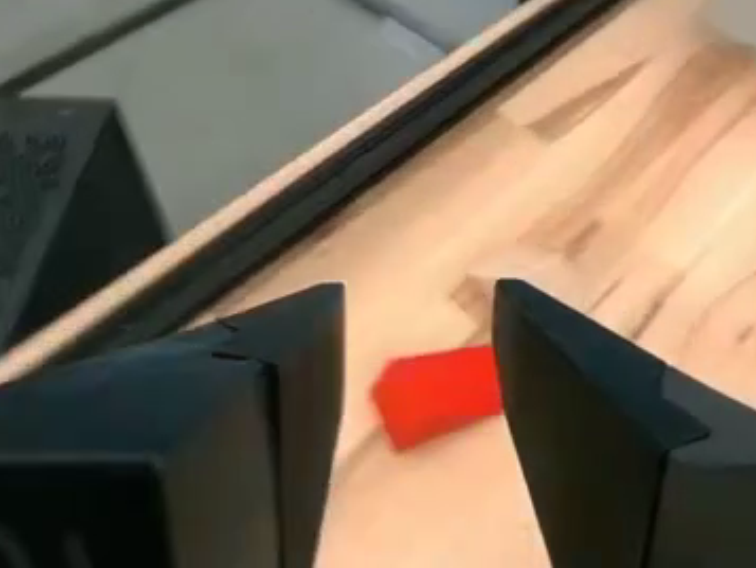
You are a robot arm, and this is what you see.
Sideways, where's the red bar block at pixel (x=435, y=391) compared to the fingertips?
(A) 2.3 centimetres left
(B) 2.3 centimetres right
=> B
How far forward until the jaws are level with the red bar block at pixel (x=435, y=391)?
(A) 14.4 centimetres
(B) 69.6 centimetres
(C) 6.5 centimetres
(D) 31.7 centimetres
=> A
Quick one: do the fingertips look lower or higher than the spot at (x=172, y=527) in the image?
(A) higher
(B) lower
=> A
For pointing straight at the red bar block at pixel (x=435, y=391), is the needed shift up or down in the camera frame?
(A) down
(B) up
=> A
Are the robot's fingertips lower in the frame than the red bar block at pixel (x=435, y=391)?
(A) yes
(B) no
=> B
